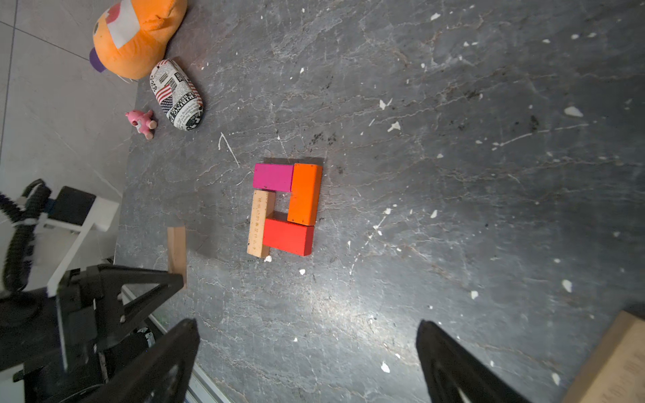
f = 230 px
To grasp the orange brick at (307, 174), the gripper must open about 3.0 cm.
